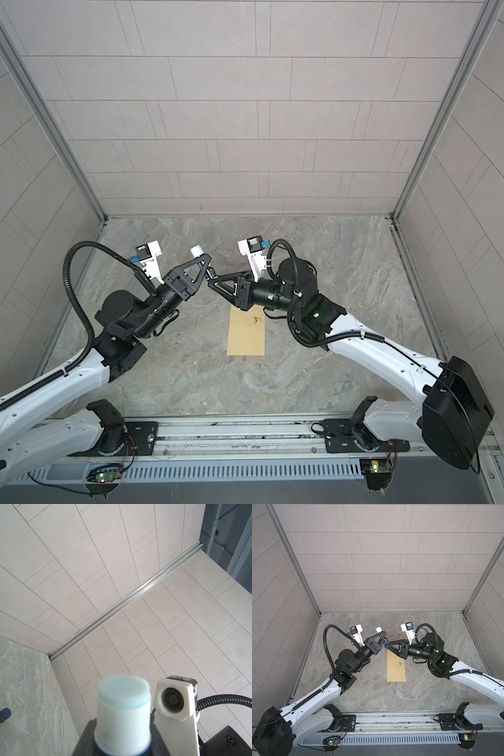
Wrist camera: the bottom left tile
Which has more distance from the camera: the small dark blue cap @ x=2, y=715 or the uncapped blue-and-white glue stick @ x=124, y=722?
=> small dark blue cap
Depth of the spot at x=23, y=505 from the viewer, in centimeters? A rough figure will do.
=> 42
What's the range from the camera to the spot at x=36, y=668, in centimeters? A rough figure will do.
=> 69
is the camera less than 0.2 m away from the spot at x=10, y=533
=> no
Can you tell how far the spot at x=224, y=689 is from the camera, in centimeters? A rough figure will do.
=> 70
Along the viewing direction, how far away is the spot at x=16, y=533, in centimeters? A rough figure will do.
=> 45
